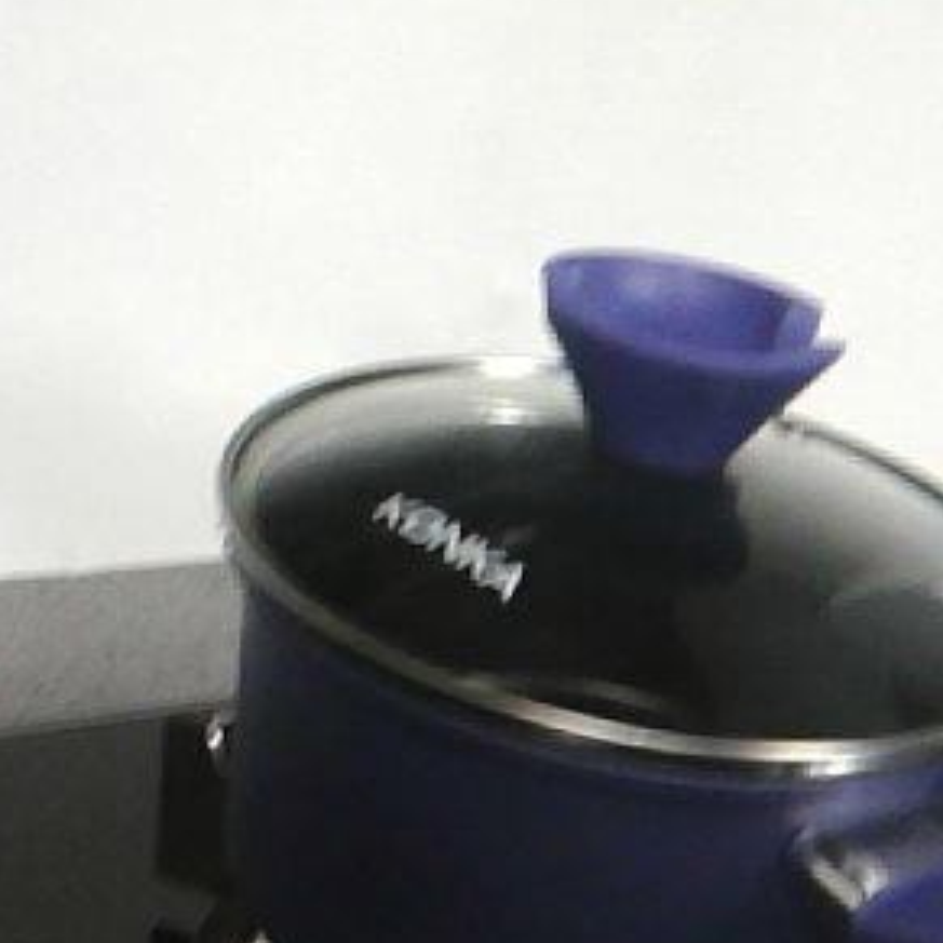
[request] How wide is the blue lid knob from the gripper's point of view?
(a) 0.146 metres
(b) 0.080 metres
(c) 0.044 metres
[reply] c
